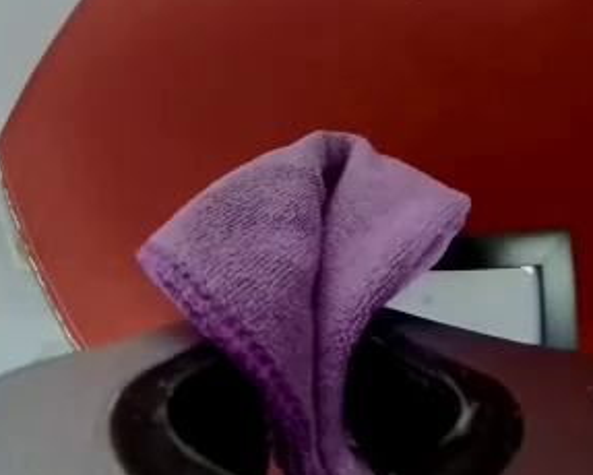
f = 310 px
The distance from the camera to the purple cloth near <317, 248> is 0.096 m.
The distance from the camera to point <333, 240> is 0.100 m.
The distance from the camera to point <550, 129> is 0.121 m.
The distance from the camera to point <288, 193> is 0.095 m.
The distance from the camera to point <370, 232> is 0.099 m.
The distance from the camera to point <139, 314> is 0.208 m.
